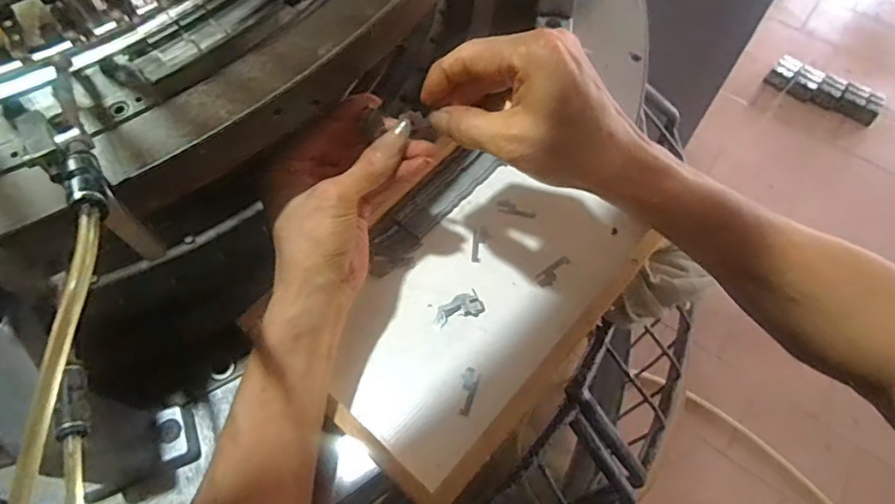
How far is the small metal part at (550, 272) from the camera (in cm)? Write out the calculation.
Endpoints: (537, 284), (570, 260)
Actual size ≈ 3.4 cm
Size in pixels = √((570 − 537)² + (284 − 260)²) = 41 px
Focal length ≈ 550 px
Distance from the camera = focal length × actual size / size in pixels = 550 × 3.4 / 41 = 45.6 cm
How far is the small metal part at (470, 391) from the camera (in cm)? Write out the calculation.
Endpoints: (473, 367), (461, 415)
Actual size ≈ 3.6 cm
Size in pixels = √((473 − 461)² + (415 − 367)²) = 49 px
Distance from the camera = focal length × actual size / size in pixels = 550 × 3.6 / 49 = 40.4 cm
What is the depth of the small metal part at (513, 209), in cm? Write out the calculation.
Endpoints: (495, 204), (536, 214)
Actual size ≈ 3.6 cm
Size in pixels = √((536 − 495)² + (214 − 204)²) = 42 px
Distance from the camera = focal length × actual size / size in pixels = 550 × 3.6 / 42 = 47.1 cm
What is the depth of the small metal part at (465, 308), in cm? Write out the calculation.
Endpoints: (433, 322), (484, 304)
Actual size ≈ 4.2 cm
Size in pixels = √((484 − 433)² + (322 − 304)²) = 54 px
Distance from the camera = focal length × actual size / size in pixels = 550 × 4.2 / 54 = 42.8 cm
